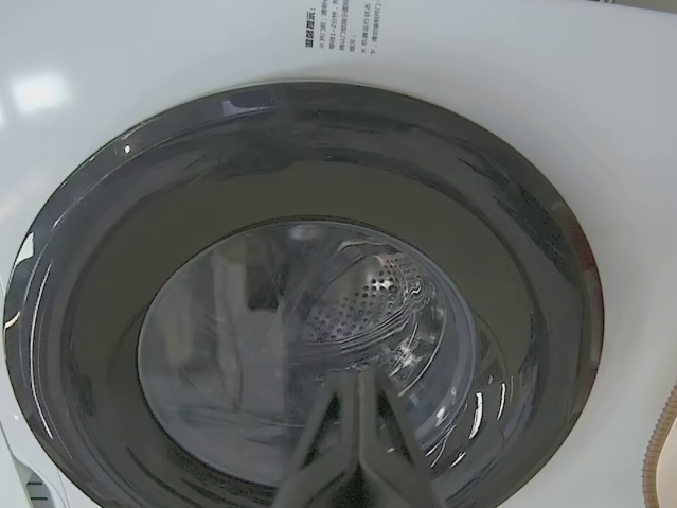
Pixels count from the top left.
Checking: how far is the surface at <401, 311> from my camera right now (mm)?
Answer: 433 mm.
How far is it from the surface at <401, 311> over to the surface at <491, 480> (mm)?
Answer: 182 mm.
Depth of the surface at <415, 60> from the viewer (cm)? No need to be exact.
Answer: 32 cm.
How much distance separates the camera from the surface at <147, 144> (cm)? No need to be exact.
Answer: 31 cm.
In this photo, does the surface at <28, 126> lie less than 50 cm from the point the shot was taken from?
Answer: Yes.
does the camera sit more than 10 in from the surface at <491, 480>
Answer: Yes.
